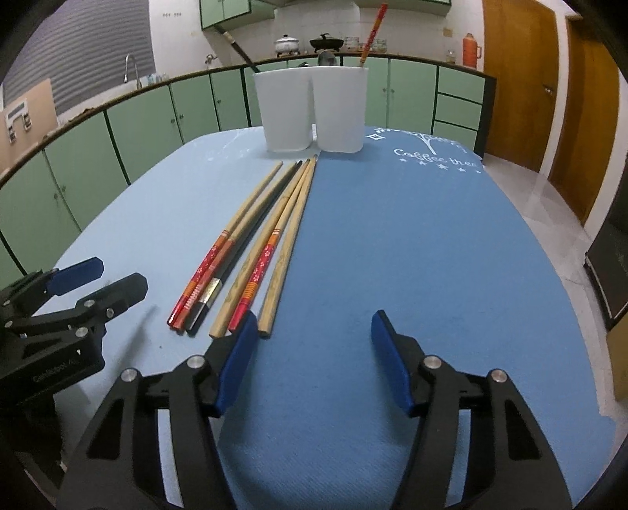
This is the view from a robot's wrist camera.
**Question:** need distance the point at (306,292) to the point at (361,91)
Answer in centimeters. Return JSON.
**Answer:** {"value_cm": 25.8}

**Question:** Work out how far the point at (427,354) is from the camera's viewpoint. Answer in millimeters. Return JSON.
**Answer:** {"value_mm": 109}

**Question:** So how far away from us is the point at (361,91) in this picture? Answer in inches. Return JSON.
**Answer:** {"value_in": 9.7}

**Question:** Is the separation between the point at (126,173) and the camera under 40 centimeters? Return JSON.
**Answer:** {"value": false}

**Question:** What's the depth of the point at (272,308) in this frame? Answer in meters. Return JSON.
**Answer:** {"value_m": 0.132}

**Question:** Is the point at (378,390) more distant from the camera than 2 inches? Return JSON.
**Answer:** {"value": true}

